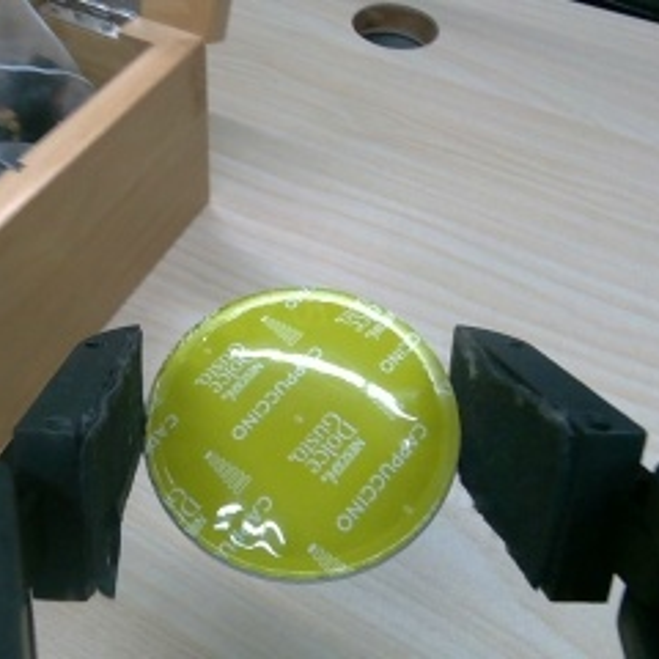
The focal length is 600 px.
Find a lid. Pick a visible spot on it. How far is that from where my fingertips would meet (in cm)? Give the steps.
Where the fingertips would meet: at (290, 374), depth ≈ 11.2 cm
Lid: at (303, 415), depth ≈ 8.8 cm
Ahead = object depth - fingertip depth = 8.8 - 11.2 = -2.4 cm
Right of the fingertips ≈ 0.0 cm
Down from the fingertips ≈ 0.4 cm
Total distance = √(ahead² + right² + down²) = √((-2.4)² + 0.0² + 0.4²) = 2.4 cm
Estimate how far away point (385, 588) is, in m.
0.17
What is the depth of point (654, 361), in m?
0.22
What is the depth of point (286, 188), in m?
0.27
